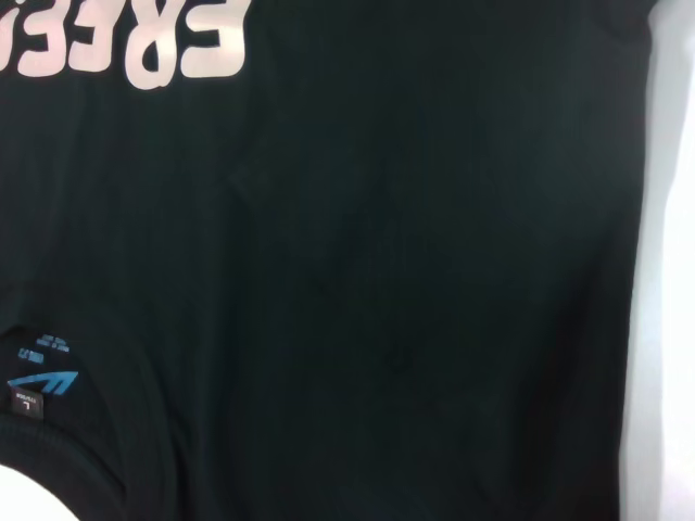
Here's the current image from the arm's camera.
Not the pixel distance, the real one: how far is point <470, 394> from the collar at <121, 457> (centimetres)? 16 cm
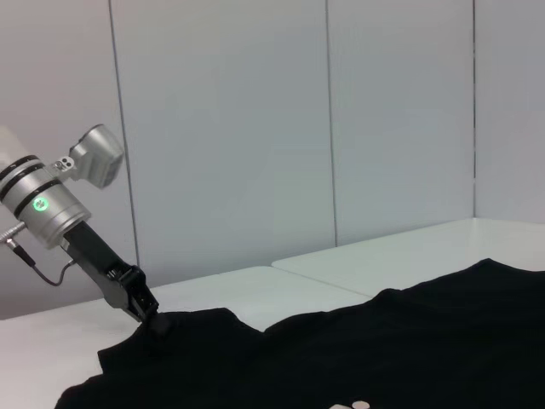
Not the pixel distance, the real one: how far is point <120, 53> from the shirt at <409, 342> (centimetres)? 64 cm
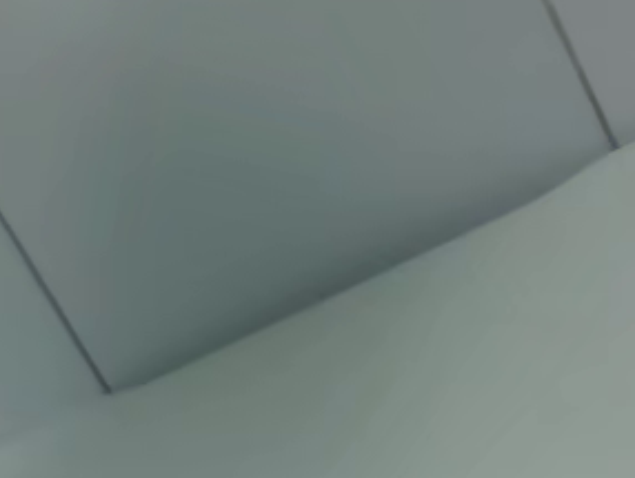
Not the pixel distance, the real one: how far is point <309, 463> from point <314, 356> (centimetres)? 16 cm
